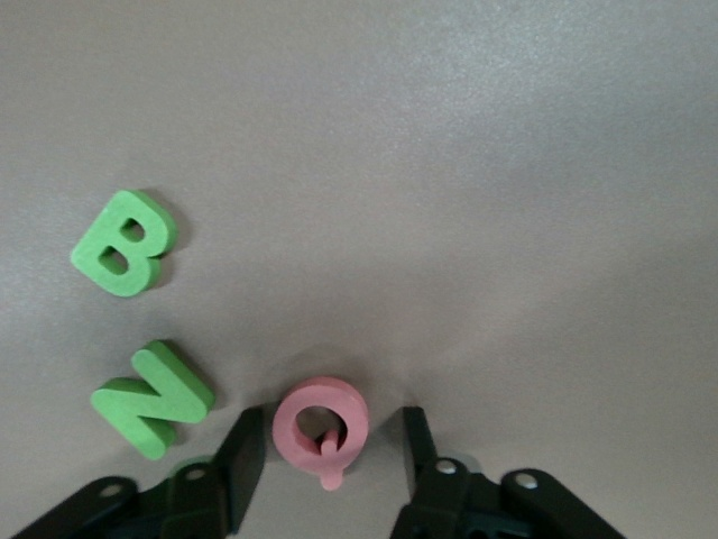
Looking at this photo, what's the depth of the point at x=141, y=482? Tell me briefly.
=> Measured from the camera, the point at x=141, y=482 is 0.160 meters away.
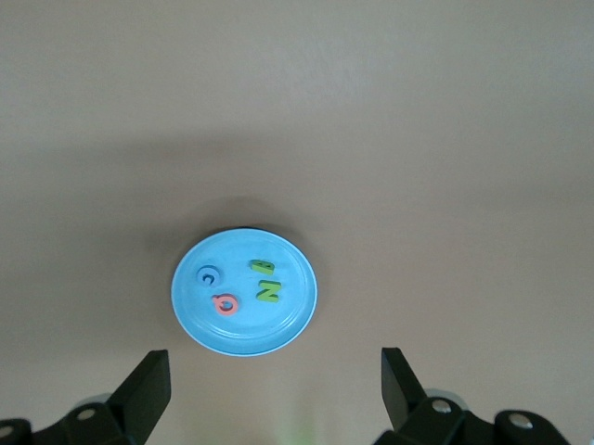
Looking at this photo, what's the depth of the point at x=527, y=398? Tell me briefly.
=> Measured from the camera, the point at x=527, y=398 is 0.641 meters away.
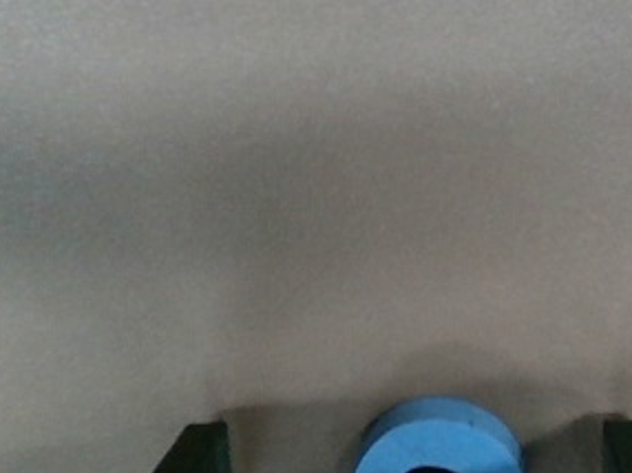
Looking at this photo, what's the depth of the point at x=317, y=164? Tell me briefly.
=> Measured from the camera, the point at x=317, y=164 is 0.148 meters away.
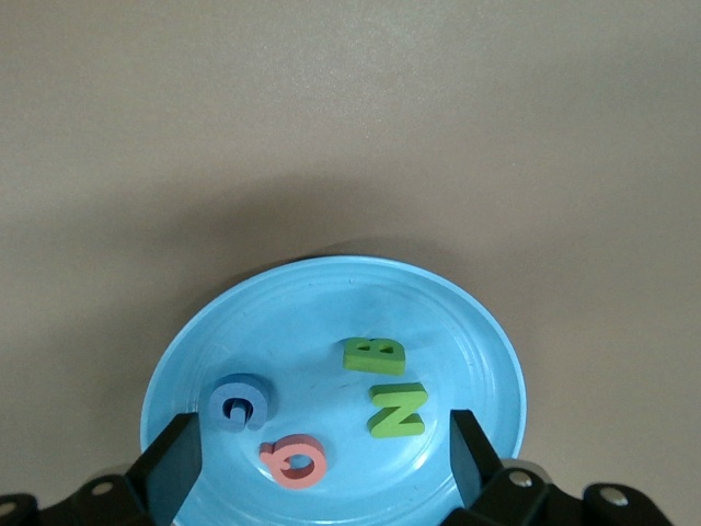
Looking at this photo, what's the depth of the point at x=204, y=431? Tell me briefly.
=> Measured from the camera, the point at x=204, y=431 is 0.227 meters away.
